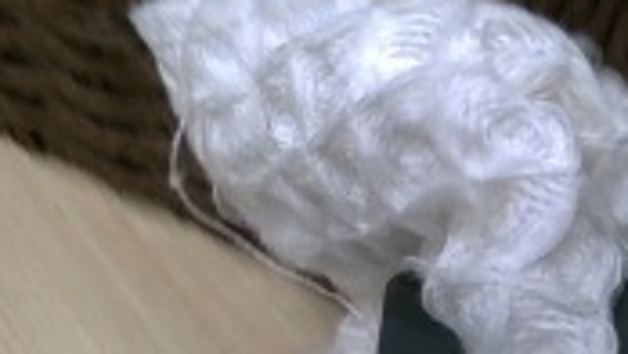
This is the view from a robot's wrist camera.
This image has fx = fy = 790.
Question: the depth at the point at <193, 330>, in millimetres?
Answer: I'd estimate 179 millimetres.

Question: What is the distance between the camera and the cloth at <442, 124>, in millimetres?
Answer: Depth: 79 millimetres.

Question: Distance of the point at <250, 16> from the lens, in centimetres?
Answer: The point at <250, 16> sits about 9.3 centimetres away.

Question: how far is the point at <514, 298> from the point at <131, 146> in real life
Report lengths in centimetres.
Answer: Straight line: 11.9 centimetres.

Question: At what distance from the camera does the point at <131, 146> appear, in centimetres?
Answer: About 17.9 centimetres from the camera.

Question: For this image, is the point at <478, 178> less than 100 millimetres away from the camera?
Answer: Yes

